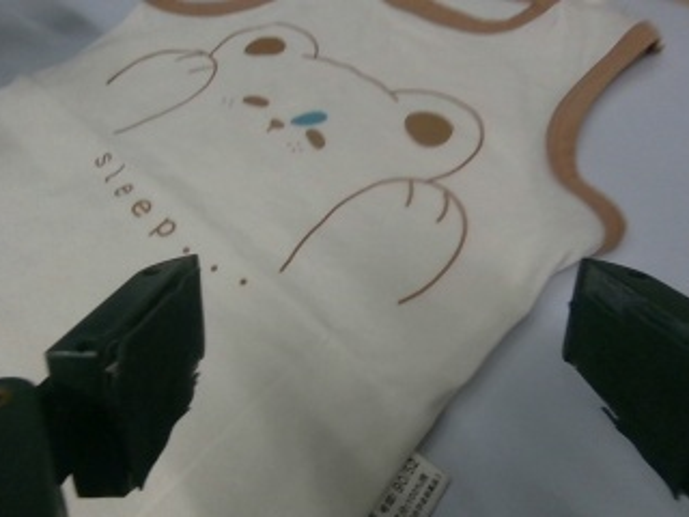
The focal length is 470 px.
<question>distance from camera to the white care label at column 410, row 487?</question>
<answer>12 cm</answer>
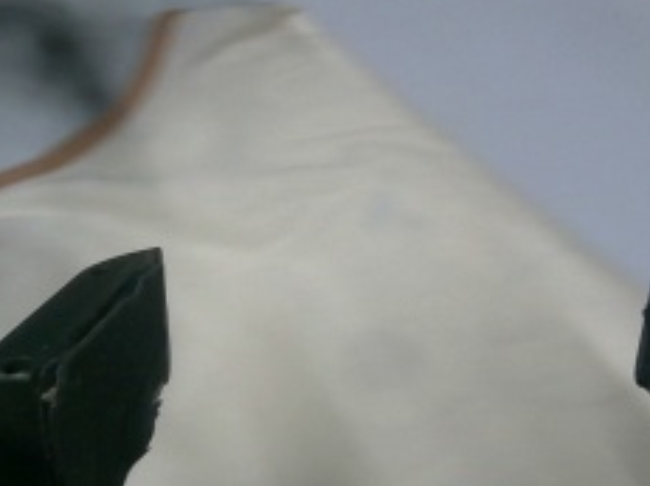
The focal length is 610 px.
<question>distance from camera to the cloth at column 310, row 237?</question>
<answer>23 cm</answer>
